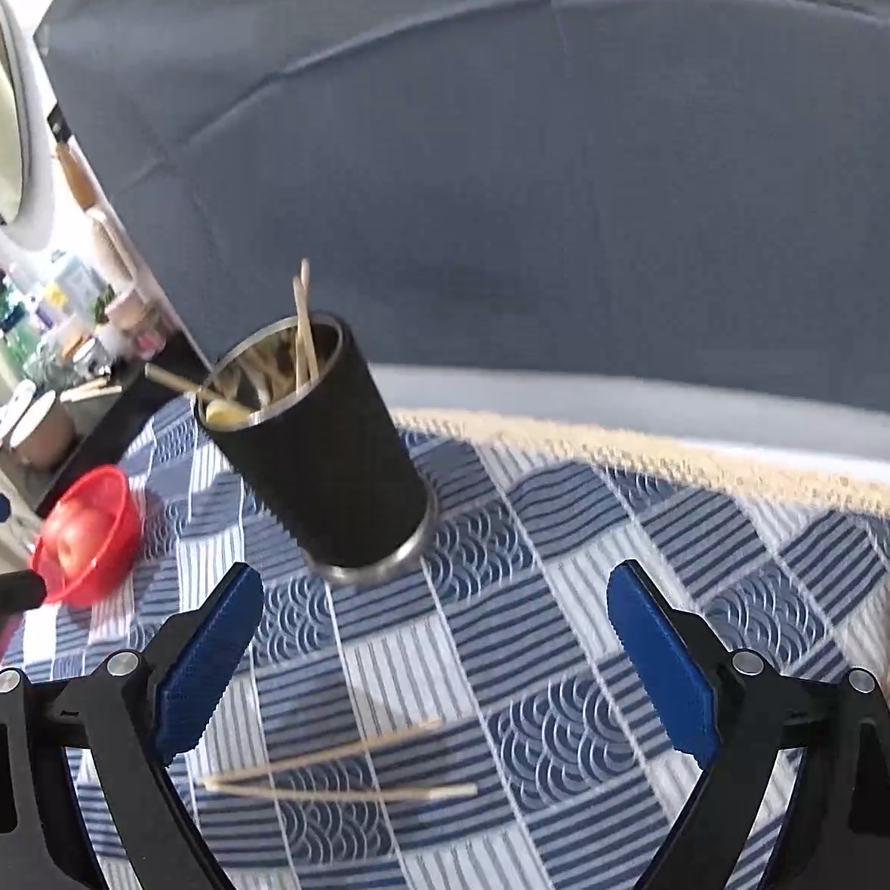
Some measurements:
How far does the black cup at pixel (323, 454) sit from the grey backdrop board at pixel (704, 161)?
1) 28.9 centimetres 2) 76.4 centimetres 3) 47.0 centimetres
1
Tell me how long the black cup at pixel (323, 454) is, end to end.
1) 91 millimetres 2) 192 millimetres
2
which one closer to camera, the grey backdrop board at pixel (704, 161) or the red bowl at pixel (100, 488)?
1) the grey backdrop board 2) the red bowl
1
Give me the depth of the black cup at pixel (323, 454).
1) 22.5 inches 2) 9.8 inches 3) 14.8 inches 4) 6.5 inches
2
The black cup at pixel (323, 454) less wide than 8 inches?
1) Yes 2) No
1
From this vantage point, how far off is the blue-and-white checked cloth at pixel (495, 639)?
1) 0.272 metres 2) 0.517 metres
1
